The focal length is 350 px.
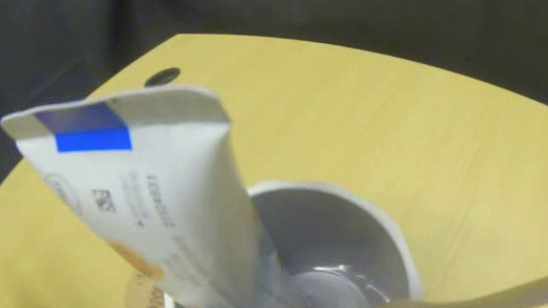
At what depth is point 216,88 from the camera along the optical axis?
42.2cm

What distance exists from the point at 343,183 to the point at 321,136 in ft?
0.22

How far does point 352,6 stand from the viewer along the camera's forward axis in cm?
47.8

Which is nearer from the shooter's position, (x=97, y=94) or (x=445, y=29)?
(x=445, y=29)

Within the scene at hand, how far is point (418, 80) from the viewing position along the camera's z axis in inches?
14.27

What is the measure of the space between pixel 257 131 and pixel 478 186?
0.704 ft

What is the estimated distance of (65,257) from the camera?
28.5 cm

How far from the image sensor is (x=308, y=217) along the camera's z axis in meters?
0.13

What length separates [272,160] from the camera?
0.31 meters

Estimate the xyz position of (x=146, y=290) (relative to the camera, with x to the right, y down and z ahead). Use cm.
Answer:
(-10.7, 11.4, 23.4)

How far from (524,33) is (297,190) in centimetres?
42.2

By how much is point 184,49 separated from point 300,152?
376 millimetres

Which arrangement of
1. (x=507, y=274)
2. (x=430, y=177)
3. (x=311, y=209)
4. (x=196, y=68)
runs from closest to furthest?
(x=311, y=209) → (x=507, y=274) → (x=430, y=177) → (x=196, y=68)

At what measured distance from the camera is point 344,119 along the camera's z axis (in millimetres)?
329

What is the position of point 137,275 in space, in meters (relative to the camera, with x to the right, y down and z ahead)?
(-0.119, 0.104, 0.247)

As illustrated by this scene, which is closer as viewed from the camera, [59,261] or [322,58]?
[59,261]

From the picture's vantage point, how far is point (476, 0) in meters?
0.35
